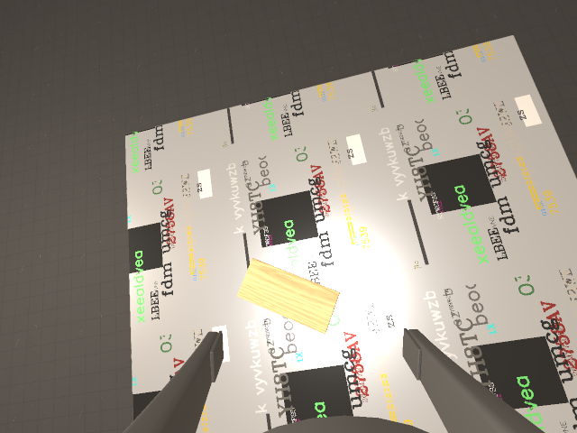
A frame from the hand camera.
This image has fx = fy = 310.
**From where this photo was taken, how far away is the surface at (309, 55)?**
about 1.142 meters

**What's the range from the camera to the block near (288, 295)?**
about 0.305 meters

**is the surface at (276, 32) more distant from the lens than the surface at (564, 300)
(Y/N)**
Y

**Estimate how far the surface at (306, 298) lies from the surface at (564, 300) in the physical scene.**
about 0.241 meters

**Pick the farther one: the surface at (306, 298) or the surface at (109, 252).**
the surface at (109, 252)

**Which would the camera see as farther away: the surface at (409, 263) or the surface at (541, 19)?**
the surface at (541, 19)

